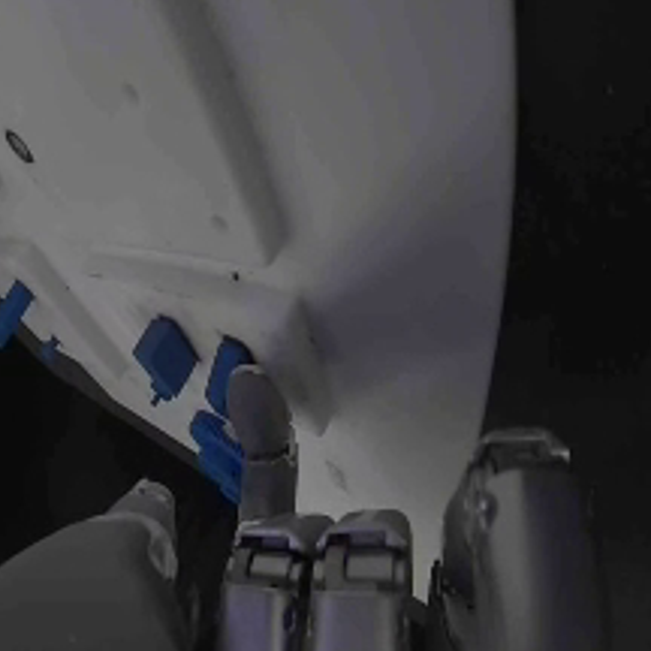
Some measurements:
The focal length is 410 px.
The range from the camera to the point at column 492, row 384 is 101 millimeters.
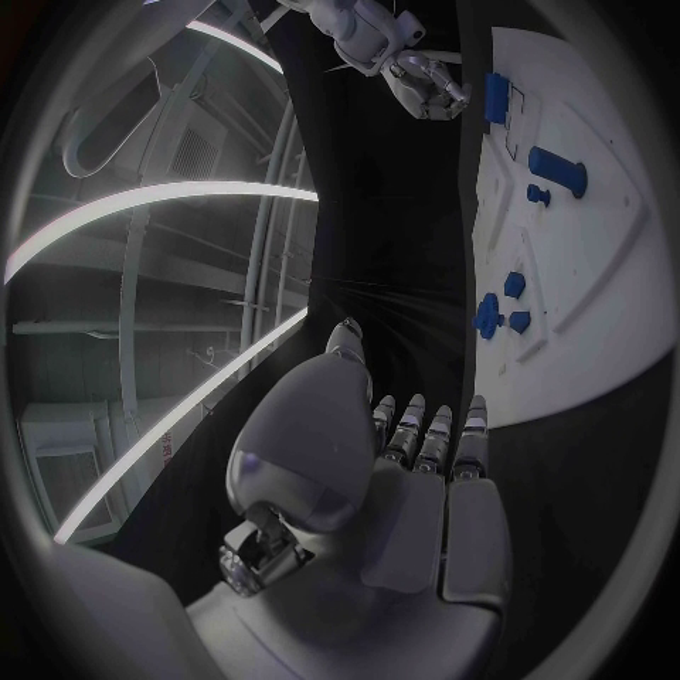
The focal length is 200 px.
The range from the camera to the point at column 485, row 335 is 253 millimeters.
